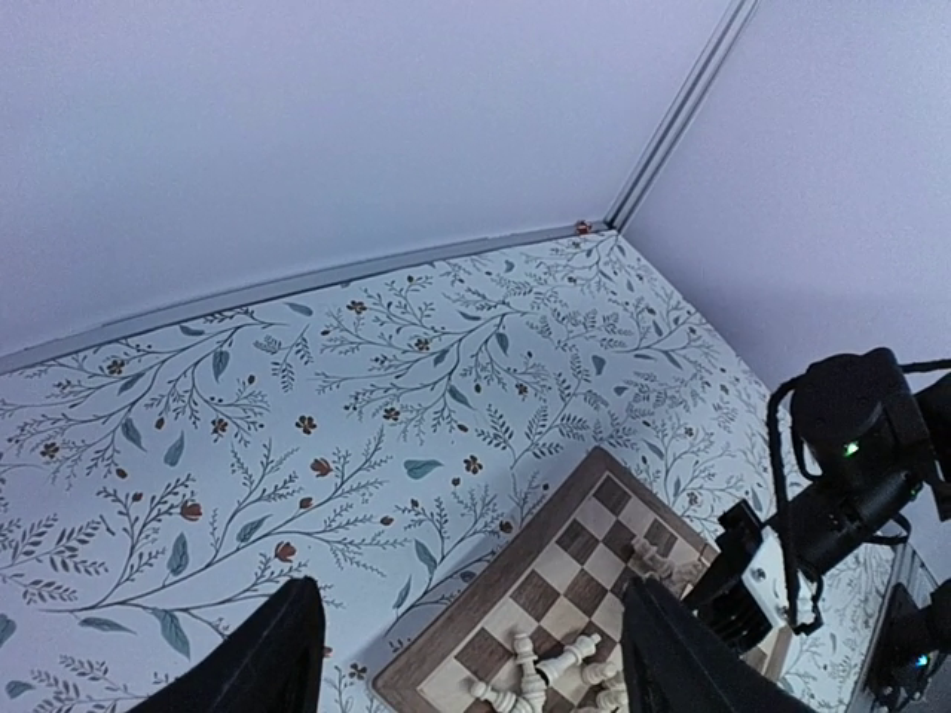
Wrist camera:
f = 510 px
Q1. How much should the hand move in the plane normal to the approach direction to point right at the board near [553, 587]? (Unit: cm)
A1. 5.9 to the right, 21.8 down

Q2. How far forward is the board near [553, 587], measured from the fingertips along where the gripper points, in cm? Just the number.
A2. 17.2

